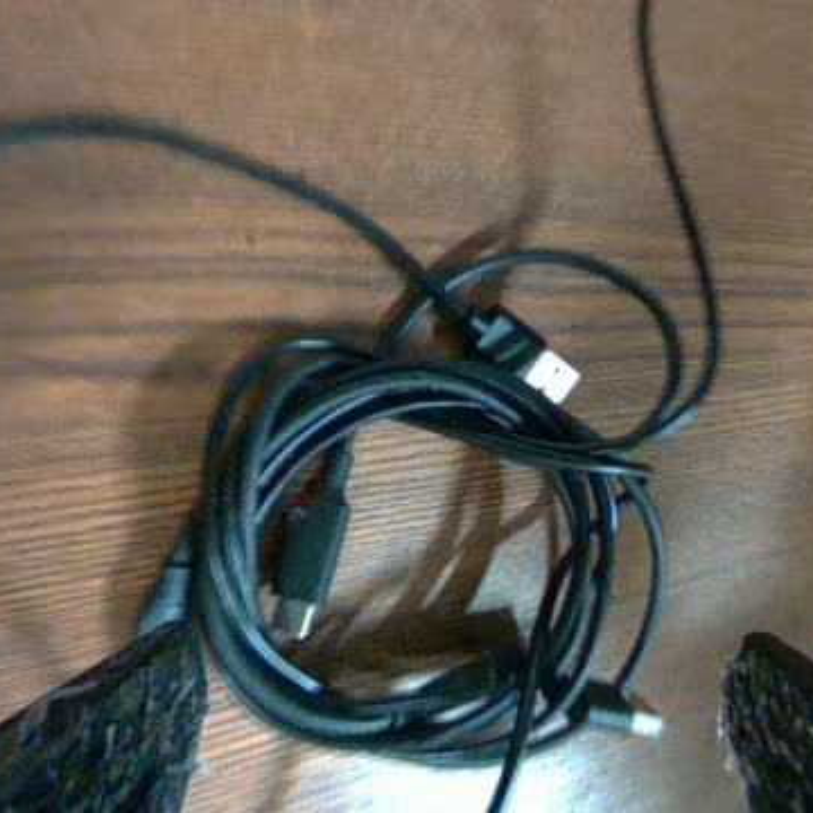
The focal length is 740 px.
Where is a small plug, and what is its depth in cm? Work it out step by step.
Pixel: (317, 522)
Edges: (289, 631), (336, 450)
Apparent size = √((336 − 289)² + (631 − 450)²) = 187 px
True size ≈ 4.0 cm
Depth = focal length × true size / apparent size = 740 × 4.0 / 187 = 15.8 cm
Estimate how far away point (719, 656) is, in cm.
23.1
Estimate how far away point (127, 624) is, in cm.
14.9
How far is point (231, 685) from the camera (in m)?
0.15
